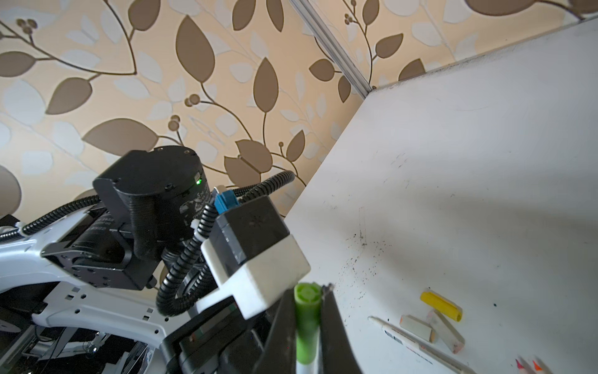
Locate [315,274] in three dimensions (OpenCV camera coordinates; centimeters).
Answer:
(1.8, 18.0, 43.5)

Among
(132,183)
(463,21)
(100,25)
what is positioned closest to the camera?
(132,183)

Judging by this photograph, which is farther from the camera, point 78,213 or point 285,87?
point 285,87

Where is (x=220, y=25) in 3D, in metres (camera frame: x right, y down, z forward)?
(-0.247, -0.420, 0.600)

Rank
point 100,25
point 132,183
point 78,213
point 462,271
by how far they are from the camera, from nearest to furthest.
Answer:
point 132,183
point 78,213
point 462,271
point 100,25

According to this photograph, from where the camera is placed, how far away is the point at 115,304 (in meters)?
0.325

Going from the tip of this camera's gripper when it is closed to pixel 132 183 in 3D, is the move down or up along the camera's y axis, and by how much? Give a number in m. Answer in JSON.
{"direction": "up", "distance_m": 0.050}

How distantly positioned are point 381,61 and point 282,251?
2.389ft

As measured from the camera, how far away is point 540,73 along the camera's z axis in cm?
32.2

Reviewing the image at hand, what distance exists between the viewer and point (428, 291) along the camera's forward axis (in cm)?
26.7

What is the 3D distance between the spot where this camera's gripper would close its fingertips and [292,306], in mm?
16

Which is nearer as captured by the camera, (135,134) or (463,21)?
(463,21)

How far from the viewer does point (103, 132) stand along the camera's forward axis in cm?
53.0

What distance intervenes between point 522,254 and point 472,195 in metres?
0.090

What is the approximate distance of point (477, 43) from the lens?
456 mm

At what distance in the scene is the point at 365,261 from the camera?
364mm

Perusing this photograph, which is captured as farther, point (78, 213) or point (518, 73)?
point (518, 73)

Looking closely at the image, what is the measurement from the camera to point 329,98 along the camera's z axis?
771 millimetres

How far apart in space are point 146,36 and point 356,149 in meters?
0.615

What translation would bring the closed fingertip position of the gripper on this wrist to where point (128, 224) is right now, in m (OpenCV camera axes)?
(-0.144, -0.018, 0.076)

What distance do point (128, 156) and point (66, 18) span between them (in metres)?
0.615

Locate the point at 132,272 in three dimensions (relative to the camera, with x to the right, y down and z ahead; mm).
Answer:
(-151, 74, 182)

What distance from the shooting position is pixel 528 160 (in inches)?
10.52

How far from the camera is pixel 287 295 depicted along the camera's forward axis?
86mm

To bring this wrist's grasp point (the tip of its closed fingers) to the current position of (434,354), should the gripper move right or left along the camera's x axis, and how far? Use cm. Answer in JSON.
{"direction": "right", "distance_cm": 13.9}

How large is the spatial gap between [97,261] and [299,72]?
69.2 centimetres

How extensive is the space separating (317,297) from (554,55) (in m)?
0.504
